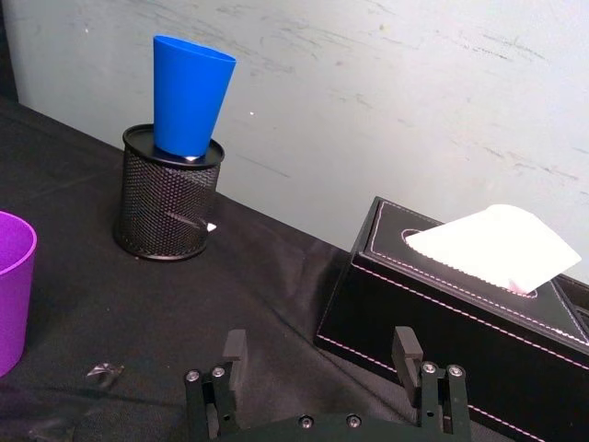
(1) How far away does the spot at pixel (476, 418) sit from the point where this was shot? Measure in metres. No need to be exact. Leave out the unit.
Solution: 0.28
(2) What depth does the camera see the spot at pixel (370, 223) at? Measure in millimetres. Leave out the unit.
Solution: 305
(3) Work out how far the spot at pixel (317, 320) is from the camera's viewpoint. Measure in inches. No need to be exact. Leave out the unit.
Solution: 13
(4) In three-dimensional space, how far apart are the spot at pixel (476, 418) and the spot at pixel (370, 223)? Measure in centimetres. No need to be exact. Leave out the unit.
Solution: 17
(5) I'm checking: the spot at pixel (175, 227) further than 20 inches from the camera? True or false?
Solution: false
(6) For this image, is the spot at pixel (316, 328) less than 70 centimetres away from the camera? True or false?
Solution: true
